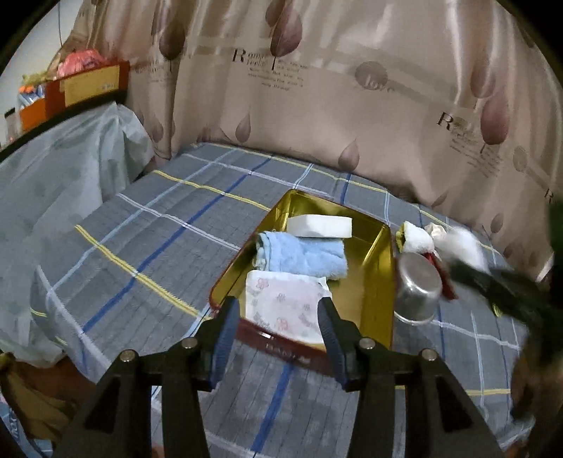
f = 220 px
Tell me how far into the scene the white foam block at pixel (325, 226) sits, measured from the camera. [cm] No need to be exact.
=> approx. 26 cm
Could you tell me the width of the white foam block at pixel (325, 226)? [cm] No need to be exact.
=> approx. 3 cm
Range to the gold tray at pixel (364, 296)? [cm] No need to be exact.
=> approx. 27 cm
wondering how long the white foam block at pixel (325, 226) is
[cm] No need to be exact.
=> approx. 9 cm
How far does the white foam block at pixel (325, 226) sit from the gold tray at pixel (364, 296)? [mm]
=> approx. 108 mm
